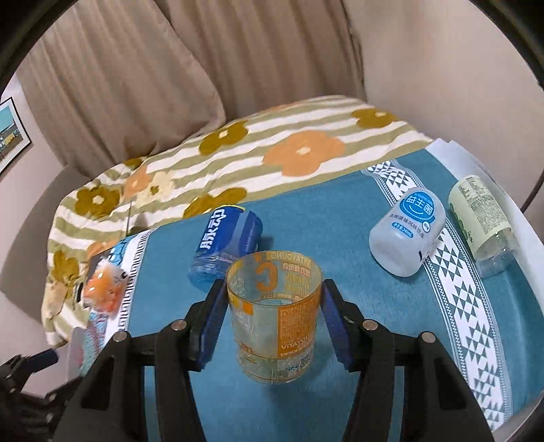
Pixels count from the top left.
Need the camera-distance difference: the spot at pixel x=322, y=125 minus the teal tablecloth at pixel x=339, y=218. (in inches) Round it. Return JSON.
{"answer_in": 21}

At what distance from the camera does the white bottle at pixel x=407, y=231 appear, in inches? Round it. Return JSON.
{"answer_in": 6}

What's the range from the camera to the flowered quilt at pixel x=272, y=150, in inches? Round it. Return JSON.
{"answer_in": 29}

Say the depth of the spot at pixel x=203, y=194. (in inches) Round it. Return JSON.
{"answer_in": 28}

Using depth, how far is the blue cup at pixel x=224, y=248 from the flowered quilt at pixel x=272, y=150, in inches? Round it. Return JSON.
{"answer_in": 25}

